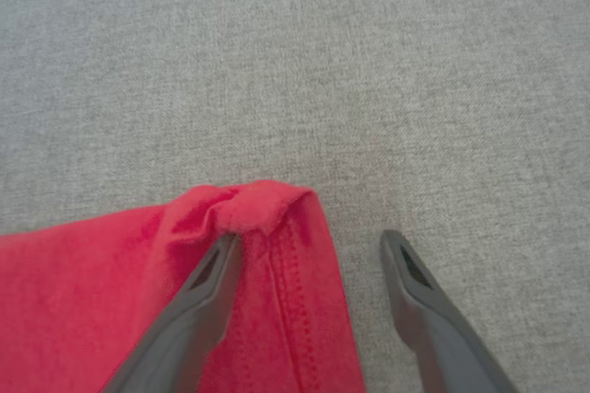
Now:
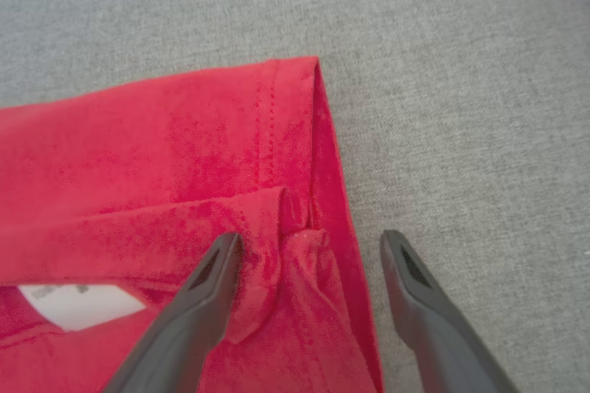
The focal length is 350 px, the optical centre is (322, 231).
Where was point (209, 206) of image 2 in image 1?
moved
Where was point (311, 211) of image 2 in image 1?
moved
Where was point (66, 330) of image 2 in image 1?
out of view
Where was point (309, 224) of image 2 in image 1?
moved
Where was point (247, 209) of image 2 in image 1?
moved
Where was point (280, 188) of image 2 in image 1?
moved
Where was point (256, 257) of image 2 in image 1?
moved
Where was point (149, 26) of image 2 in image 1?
out of view
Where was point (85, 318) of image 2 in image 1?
out of view
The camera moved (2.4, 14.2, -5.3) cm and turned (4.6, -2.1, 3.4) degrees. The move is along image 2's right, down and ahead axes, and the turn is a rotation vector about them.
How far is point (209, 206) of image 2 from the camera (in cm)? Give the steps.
Match in image 1: it moved, so can't triangulate
Depth by eye ≈ 10.6 cm
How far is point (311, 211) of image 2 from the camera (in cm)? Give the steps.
Match in image 1: it moved, so can't triangulate
Depth by eye ≈ 11.0 cm
